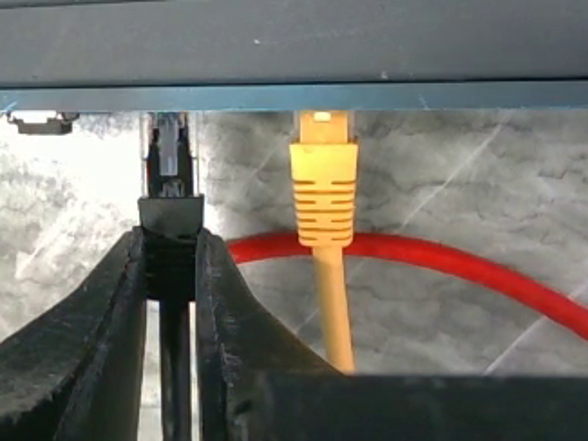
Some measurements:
Would you say the point at (232, 367) lies more than 1in from where the camera is? Yes or no? yes
So how far away from us is the point at (455, 190) in this picture? 6.8in
ok so the point at (58, 328) and the point at (178, 438), which one is further away from the camera in this shot the point at (178, 438)
distance from camera to the point at (284, 190)? 7.0in
What's the spatial distance between the point at (178, 140) and the point at (494, 272)? 3.2in
Give me the range from the camera to the point at (494, 272). 6.8in
How much distance separates the camera from the point at (178, 140)? 5.6in
